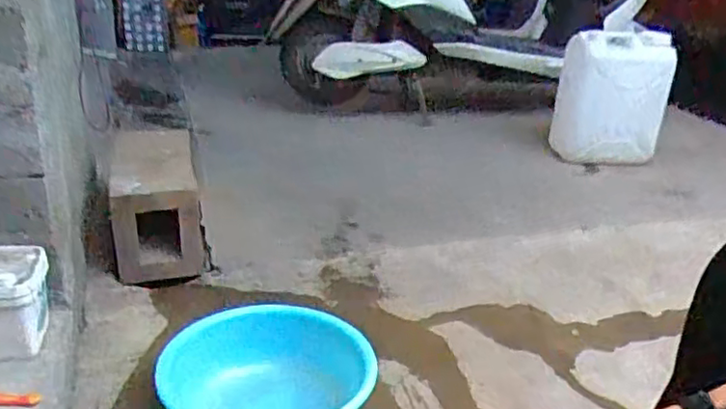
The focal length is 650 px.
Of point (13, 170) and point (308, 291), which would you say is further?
point (308, 291)

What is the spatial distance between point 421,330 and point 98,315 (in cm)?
72.8

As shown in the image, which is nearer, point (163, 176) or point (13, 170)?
point (13, 170)

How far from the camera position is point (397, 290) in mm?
1638

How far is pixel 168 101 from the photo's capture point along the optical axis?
8.834ft

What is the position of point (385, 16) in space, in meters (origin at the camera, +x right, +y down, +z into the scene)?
(0.090, -0.762, 2.679)

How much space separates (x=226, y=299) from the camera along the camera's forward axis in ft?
5.41

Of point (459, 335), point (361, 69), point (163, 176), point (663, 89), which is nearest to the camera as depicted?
point (459, 335)

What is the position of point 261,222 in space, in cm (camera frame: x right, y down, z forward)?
(-30.3, 5.4, 195.4)

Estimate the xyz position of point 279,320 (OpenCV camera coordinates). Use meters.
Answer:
(-0.163, 0.226, 1.262)

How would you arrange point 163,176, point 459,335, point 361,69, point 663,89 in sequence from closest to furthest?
1. point 459,335
2. point 163,176
3. point 663,89
4. point 361,69

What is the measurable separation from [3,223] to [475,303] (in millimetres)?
1039

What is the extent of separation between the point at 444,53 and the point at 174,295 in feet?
5.85

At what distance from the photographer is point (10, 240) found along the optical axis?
1.21m

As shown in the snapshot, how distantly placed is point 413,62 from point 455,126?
1.152 feet

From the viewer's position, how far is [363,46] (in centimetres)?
263.7

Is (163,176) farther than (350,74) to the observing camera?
No

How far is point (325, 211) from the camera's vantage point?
6.740 ft

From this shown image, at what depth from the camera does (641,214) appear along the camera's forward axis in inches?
88.51

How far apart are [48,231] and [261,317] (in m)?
0.45

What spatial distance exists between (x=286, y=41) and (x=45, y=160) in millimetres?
1648

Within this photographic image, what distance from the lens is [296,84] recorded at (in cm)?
287.7

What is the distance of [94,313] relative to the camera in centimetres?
144.3
